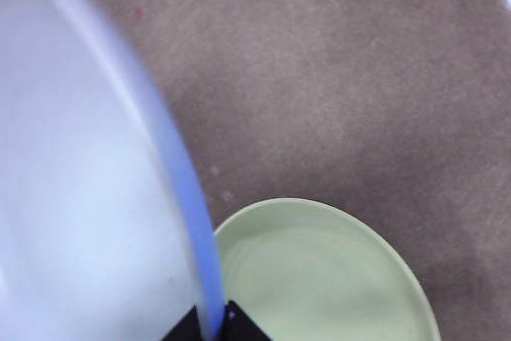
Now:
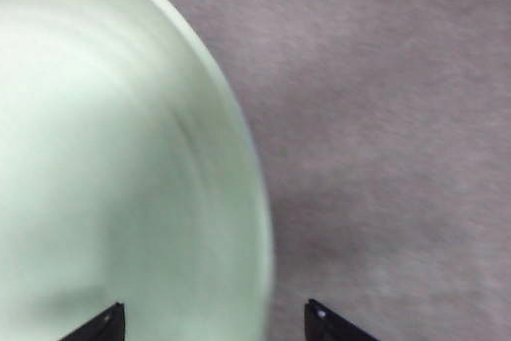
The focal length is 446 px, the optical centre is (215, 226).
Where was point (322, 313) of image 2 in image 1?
on the gripper
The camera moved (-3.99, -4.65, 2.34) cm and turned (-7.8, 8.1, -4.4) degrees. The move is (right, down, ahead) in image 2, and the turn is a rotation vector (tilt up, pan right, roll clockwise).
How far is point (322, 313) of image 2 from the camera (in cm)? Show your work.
Same point in image 1: it moves with the camera, so can't triangulate
Estimated depth ~ 11.9 cm
